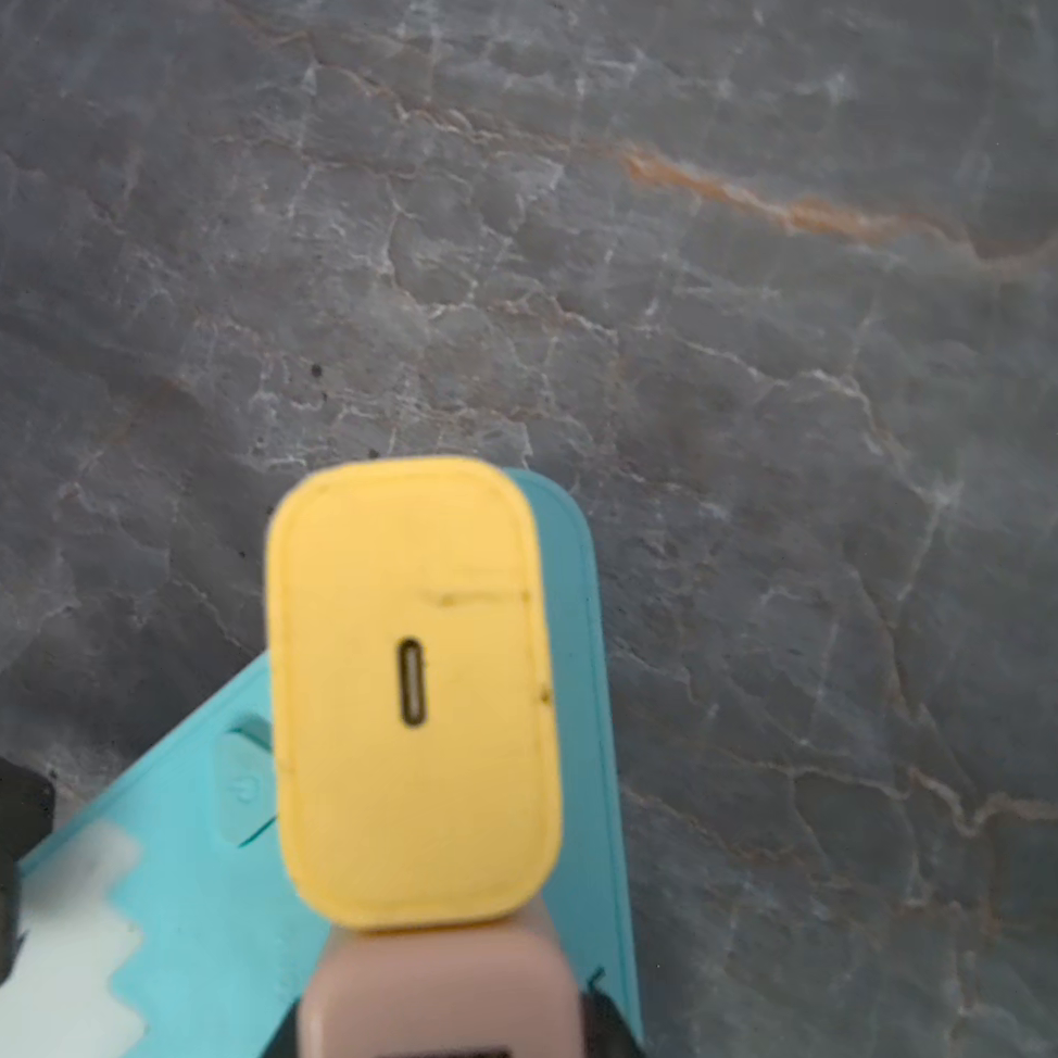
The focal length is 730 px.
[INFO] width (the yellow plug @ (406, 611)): 27 mm
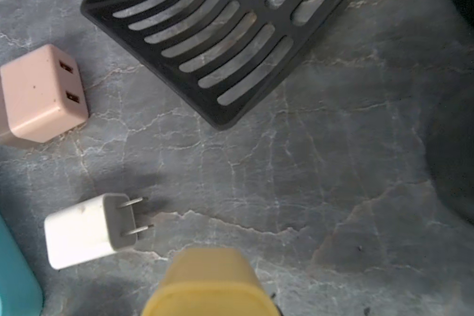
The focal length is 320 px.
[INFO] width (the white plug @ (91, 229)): 26 mm
